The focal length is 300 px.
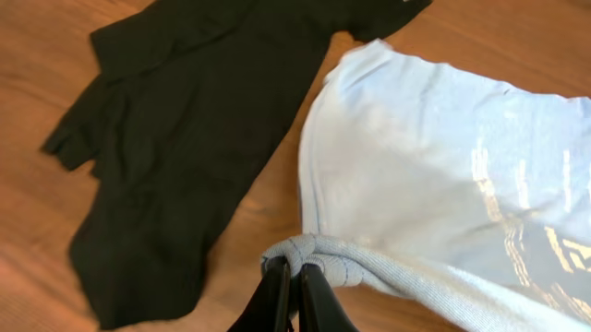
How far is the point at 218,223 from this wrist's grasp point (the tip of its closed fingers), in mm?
246

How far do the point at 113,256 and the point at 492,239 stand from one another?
16.68 inches

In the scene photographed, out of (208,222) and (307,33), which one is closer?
(208,222)

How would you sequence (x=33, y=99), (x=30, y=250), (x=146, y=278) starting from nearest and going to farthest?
1. (x=146, y=278)
2. (x=30, y=250)
3. (x=33, y=99)

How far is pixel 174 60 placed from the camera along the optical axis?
0.393 m

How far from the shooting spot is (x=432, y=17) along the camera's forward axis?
0.465 metres

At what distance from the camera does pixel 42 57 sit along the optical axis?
400 mm

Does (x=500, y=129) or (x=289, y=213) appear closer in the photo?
(x=289, y=213)

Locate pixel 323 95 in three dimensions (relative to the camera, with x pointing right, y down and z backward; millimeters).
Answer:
(35, -94, -395)

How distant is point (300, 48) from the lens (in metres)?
0.405

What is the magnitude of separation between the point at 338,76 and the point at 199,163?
21.4cm

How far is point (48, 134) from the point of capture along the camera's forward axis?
0.374m

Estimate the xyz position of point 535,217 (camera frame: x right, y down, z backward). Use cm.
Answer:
(29.7, 6.3, -37.0)

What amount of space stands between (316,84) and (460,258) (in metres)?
0.284

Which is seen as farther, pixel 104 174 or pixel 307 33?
pixel 307 33

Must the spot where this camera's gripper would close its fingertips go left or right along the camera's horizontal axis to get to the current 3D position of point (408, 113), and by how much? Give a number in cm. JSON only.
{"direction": "right", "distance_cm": 14.9}

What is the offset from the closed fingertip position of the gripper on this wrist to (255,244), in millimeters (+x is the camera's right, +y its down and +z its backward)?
(-49, 60, -265)

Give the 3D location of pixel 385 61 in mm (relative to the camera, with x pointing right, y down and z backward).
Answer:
(124, -148, -417)

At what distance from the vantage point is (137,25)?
406mm

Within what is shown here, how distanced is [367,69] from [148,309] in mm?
387

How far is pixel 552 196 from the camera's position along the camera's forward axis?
0.379m

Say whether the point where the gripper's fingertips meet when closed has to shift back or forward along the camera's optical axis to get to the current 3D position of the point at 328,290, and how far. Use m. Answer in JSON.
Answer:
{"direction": "back", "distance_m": 0.025}

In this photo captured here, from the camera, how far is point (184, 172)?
13.68 inches

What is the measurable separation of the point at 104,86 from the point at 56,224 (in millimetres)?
179

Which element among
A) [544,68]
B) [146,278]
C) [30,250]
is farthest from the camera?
[544,68]

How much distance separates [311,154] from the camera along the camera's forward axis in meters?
0.370

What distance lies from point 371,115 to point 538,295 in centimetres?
28.4
